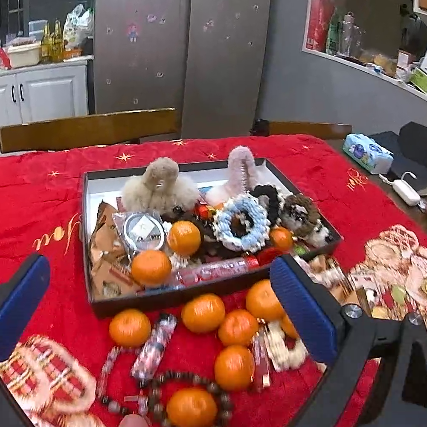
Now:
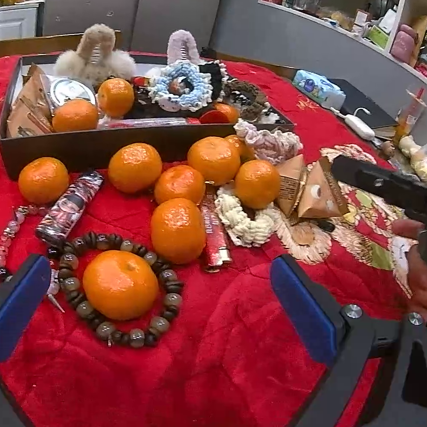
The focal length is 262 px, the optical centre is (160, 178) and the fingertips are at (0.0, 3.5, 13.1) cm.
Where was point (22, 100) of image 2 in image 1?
[104, 257]
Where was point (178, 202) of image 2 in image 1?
[235, 349]
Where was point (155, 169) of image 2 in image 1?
[219, 318]
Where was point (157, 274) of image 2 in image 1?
[216, 401]
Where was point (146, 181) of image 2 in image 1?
[212, 327]
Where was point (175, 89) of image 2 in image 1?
[236, 223]
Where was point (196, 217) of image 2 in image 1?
[248, 360]
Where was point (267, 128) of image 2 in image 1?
[317, 254]
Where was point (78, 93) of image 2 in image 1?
[149, 230]
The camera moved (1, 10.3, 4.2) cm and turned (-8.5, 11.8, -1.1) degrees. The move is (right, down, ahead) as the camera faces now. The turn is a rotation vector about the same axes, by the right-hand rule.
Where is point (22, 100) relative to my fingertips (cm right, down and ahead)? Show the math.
Same point in image 1: (104, 257)
Lens distortion: too large to triangulate
Depth: about 18.7 cm
Right of the camera: about -11.3 cm
Down from the camera: about -6.4 cm
Offset = (right, down, depth) - fingertips = (-11.3, -6.4, 18.7) - (0.0, 3.5, 13.1) = (-11.3, -9.9, 5.6) cm
Is that point where the fingertips would close? no
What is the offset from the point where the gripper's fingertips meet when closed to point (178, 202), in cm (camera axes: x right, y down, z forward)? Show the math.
Same point in image 1: (235, 349)
Lens distortion: too large to triangulate
Depth: about 16.1 cm
Right of the camera = (x - centre x) * depth / focal length = (178 - 160) * 16.1 / 262 = 1.1 cm
Down from the camera = (y - centre y) * depth / focal length = (202 - 178) * 16.1 / 262 = 1.5 cm
Offset = (right, down, depth) - fingertips = (1.1, 1.5, 16.1) - (0.0, 3.5, 13.1) = (1.1, -2.0, 3.0) cm
Is that point where the fingertips would close? no
